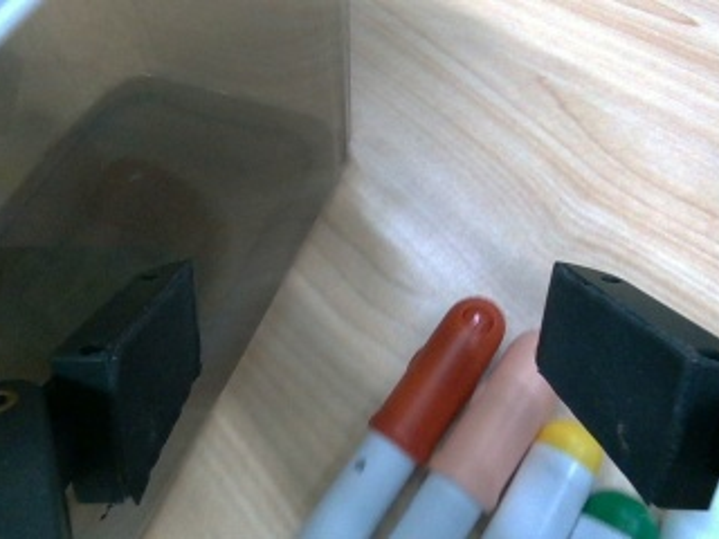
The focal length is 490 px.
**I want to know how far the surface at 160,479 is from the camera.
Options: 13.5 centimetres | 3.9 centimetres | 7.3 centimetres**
13.5 centimetres

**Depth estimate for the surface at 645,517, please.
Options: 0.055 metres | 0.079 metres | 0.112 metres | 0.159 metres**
0.112 metres

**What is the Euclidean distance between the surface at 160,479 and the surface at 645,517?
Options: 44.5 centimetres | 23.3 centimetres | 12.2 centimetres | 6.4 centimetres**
12.2 centimetres

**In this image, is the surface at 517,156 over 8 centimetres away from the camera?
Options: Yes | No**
Yes

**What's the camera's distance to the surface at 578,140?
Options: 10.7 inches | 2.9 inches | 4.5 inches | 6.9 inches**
6.9 inches

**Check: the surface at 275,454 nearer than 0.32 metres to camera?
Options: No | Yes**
Yes

